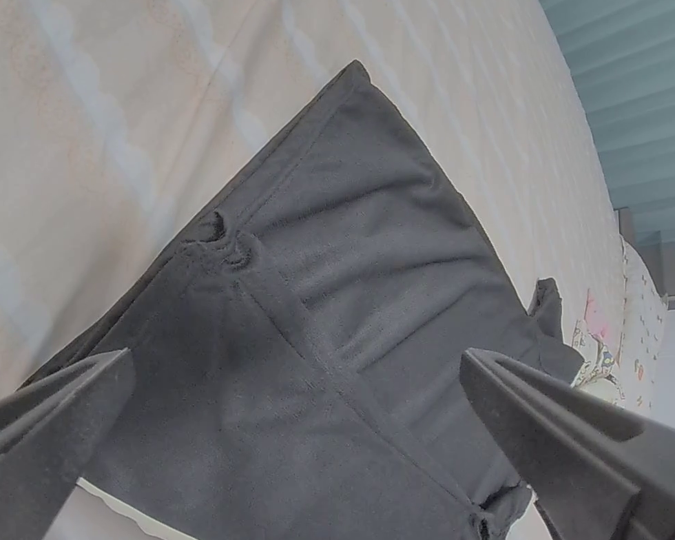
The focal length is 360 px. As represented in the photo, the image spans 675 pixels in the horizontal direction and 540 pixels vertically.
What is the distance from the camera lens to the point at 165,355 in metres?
0.146

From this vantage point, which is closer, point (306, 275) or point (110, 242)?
point (110, 242)

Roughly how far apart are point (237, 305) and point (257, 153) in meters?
0.087

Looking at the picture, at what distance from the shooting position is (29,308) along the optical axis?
0.120m

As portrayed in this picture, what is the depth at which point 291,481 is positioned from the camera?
19.1 centimetres

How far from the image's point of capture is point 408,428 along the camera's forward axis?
274mm

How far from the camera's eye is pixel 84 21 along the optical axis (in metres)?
0.120

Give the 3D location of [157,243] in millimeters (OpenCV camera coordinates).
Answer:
(-84, -10, 157)

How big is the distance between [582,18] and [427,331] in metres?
1.570

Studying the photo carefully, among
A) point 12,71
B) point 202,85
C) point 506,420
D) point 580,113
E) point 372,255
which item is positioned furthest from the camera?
point 580,113

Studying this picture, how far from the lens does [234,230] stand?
6.73 inches

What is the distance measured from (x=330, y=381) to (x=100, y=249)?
0.140 m

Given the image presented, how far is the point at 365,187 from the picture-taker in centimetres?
23.9

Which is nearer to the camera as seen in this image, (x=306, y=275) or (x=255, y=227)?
(x=255, y=227)

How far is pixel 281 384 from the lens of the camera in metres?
0.187

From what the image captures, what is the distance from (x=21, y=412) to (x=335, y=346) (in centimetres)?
17.6

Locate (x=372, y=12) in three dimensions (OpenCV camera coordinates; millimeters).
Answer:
(38, -227, 269)

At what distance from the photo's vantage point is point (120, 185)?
0.144 meters

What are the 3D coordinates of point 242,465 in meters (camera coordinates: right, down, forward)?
(-0.044, 0.100, 0.171)

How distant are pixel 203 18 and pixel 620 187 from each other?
202.3 centimetres

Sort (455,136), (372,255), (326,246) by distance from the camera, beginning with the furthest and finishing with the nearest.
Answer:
(455,136) > (372,255) > (326,246)

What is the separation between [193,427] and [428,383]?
19.3 cm
